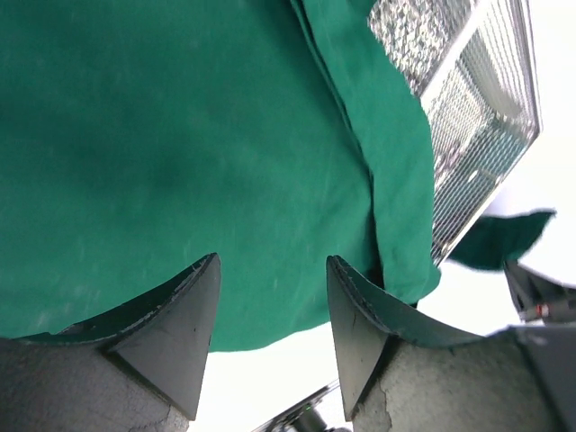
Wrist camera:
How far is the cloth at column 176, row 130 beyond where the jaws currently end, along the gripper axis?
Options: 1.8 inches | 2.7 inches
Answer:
1.8 inches
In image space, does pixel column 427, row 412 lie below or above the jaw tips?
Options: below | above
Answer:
below
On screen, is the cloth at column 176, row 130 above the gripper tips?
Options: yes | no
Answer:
yes
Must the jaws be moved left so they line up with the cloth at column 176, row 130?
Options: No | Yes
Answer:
Yes
